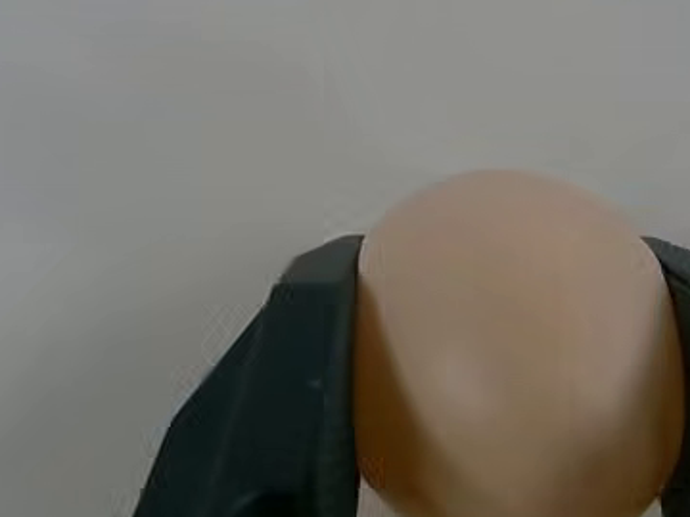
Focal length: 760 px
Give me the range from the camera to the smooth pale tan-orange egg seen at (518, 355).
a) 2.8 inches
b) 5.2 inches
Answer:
a
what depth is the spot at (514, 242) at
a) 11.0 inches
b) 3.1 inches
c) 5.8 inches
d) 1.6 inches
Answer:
b
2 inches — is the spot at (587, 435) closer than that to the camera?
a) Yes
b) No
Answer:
b
